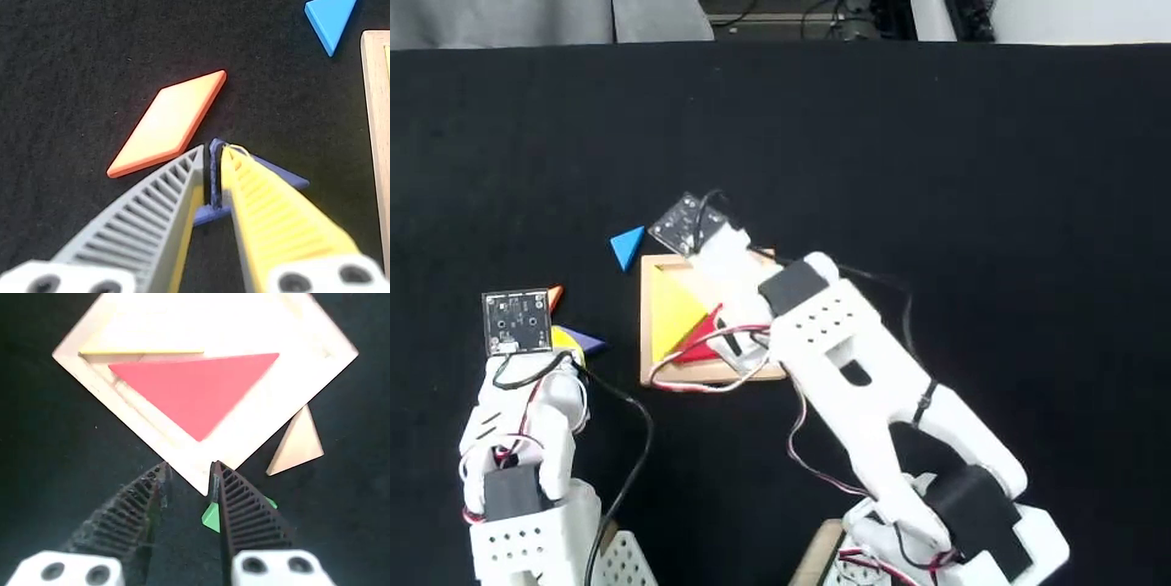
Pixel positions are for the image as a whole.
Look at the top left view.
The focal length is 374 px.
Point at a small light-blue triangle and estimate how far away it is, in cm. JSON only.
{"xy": [334, 14], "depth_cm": 20.4}
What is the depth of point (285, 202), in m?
0.103
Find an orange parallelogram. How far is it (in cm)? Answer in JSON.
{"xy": [169, 122], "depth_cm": 18.6}
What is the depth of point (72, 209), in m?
0.180
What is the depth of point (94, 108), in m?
0.201
